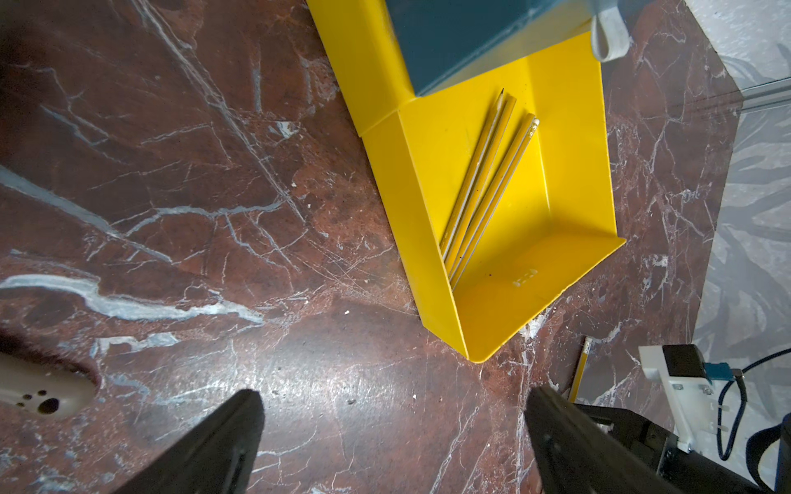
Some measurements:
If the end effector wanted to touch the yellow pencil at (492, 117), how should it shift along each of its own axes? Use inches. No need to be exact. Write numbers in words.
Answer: three inches right, three inches up and eight inches forward
